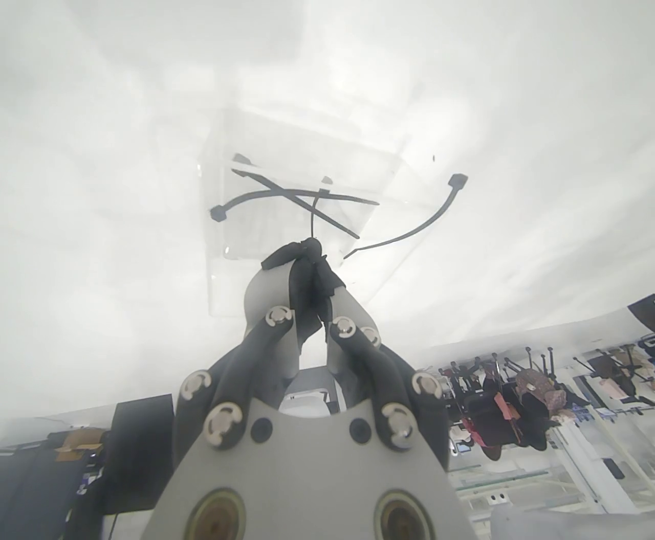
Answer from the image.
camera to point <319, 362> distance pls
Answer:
14.2 inches
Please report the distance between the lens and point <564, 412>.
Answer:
106.1 inches
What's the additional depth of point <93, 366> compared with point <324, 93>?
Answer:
6.3 inches
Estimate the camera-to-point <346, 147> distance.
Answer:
4.4 inches
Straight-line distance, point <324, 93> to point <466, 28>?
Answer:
2.2 inches
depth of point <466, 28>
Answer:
3.4 inches
